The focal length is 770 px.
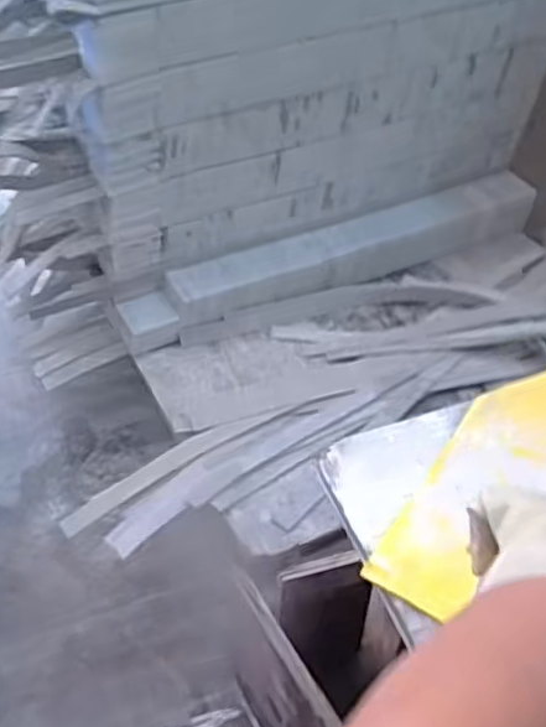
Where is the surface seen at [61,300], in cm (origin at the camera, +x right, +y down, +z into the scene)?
(-46.1, -13.7, 166.4)

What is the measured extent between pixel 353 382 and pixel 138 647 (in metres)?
0.632

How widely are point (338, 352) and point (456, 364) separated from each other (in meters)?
0.234

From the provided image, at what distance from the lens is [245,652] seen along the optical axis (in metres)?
1.089

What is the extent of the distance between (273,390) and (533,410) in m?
0.770

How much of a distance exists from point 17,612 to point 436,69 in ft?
4.376

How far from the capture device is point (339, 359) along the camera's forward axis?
5.048ft

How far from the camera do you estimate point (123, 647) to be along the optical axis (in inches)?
54.29

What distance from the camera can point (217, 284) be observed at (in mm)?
1556

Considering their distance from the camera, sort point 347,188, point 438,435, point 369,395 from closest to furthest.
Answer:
1. point 438,435
2. point 369,395
3. point 347,188

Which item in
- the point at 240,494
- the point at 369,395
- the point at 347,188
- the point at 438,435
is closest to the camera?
the point at 438,435

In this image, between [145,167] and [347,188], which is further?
[347,188]

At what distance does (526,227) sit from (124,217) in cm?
96.5

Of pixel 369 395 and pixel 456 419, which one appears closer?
pixel 456 419

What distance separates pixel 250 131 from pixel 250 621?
909 mm

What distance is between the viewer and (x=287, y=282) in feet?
5.236

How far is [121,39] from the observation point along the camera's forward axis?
4.118 ft

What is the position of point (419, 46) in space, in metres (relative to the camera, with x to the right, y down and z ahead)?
(0.285, -0.618, 1.499)

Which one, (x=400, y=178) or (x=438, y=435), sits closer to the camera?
(x=438, y=435)

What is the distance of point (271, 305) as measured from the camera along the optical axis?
5.224 feet

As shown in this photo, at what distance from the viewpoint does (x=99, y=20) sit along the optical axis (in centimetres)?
121.3

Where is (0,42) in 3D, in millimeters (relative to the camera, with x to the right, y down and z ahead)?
(-530, -624, 1488)

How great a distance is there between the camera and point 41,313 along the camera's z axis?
5.541 ft
